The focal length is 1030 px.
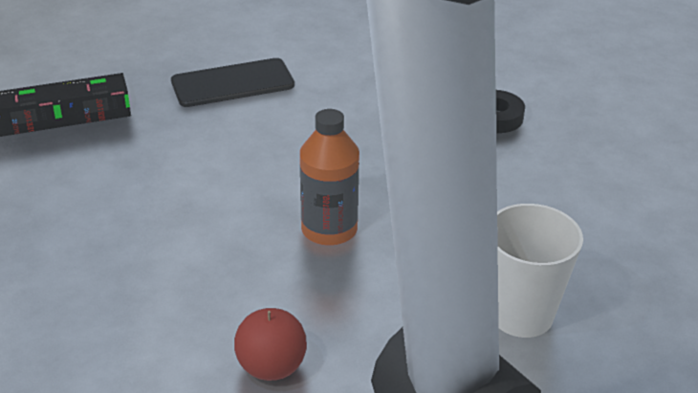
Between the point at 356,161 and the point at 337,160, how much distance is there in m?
0.02

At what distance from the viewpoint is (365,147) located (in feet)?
4.14

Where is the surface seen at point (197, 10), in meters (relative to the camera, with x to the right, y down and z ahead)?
(-0.227, -0.279, 1.535)

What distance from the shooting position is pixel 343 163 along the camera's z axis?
105.8 centimetres

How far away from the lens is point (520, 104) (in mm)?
1307

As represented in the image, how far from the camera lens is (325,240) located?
3.656 ft

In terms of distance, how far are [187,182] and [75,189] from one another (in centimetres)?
13.0

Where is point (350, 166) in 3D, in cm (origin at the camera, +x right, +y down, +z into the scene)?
(0.1, -3.1, 106.4)

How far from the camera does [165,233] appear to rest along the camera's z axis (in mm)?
1130

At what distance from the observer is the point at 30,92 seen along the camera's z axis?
127.7 centimetres

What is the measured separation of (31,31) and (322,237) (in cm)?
63.4

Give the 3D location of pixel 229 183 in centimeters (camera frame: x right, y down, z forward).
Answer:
(-13.9, -1.6, 120.3)

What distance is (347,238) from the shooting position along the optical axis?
3.682 feet

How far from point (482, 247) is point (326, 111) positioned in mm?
450

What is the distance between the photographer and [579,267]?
1096 millimetres

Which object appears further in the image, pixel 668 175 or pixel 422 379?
pixel 668 175

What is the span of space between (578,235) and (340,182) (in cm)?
24.9

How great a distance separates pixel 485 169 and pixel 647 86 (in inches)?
33.69

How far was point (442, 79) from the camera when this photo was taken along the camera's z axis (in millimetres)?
541
